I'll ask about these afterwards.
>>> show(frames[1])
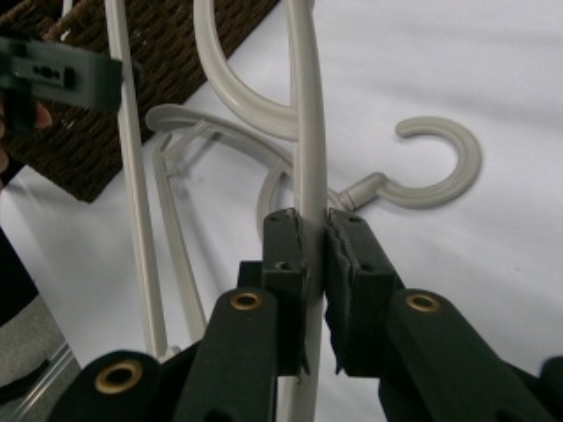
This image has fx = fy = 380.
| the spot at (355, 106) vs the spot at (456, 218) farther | the spot at (355, 106) |
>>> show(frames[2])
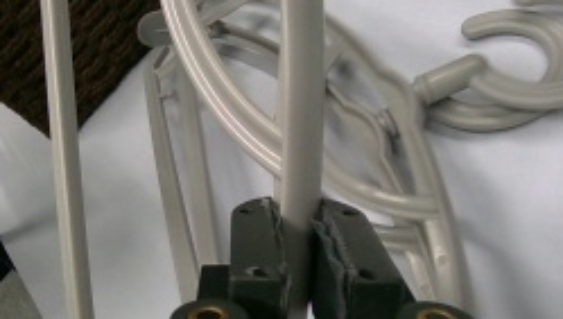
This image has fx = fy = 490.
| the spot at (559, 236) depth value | 17.3 centimetres |
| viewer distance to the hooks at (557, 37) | 21.5 centimetres |
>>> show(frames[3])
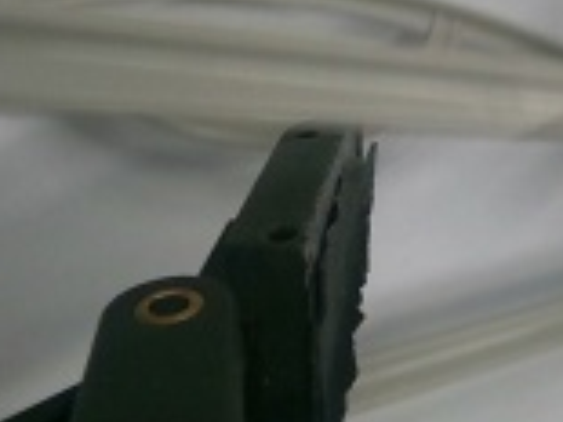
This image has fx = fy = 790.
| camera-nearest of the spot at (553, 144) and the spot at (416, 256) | the spot at (416, 256) |
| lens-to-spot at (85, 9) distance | 17.7 centimetres |
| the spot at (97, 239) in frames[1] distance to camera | 33.2 centimetres |
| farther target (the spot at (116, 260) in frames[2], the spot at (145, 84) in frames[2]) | the spot at (145, 84) in frames[2] |
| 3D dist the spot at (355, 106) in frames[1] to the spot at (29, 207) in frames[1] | 37.1 centimetres |
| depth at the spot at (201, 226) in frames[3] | 18.1 centimetres |
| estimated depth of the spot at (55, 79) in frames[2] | 19.1 centimetres |
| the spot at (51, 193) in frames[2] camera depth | 34.7 centimetres |
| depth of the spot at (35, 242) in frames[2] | 32.2 centimetres |
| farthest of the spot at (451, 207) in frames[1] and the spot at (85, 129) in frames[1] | the spot at (85, 129) in frames[1] |
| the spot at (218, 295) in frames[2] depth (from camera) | 8.1 centimetres |
